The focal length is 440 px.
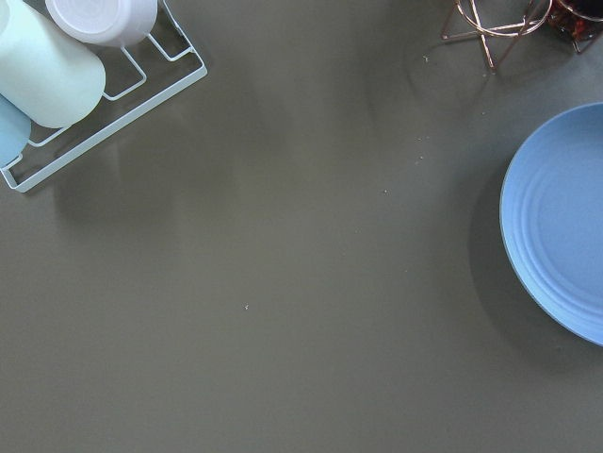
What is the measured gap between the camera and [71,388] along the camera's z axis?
0.402 m

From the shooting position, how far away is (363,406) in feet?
1.269

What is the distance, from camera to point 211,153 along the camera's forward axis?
1.441 feet

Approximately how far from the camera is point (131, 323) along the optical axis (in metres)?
0.411

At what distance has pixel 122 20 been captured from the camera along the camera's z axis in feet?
1.023

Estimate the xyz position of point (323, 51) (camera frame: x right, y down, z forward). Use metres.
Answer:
(0.022, -0.184, 0.455)

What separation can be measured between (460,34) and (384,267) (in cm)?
25.4

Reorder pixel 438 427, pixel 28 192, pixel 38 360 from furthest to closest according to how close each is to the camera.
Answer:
pixel 28 192 → pixel 38 360 → pixel 438 427

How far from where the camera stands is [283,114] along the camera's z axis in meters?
0.443

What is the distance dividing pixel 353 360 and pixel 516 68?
33.1cm

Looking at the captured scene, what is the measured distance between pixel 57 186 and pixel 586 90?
537 millimetres

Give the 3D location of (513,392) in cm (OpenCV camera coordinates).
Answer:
(18.5, 14.3, 38.3)

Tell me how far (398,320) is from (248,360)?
0.463 feet

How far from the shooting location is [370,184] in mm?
425

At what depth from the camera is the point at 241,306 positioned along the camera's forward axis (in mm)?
409

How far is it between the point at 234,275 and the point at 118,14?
0.759ft

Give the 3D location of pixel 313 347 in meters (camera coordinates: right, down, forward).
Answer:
(0.010, 0.108, 0.398)

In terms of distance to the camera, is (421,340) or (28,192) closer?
(421,340)

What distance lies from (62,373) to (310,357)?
0.230 metres

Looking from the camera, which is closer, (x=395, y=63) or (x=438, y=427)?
(x=438, y=427)

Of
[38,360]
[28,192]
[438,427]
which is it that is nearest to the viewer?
[438,427]

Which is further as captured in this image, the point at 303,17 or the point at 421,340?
the point at 303,17

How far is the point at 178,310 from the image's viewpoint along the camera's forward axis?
41.1 cm
